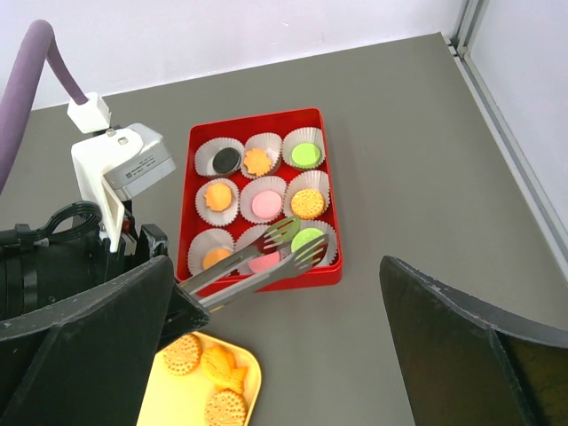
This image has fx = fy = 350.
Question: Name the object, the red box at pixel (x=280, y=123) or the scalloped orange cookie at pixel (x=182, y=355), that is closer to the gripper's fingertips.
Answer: scalloped orange cookie

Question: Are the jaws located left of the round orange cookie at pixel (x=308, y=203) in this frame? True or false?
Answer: True.

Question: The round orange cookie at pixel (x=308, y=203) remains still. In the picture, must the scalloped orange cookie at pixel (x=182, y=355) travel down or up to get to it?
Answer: up

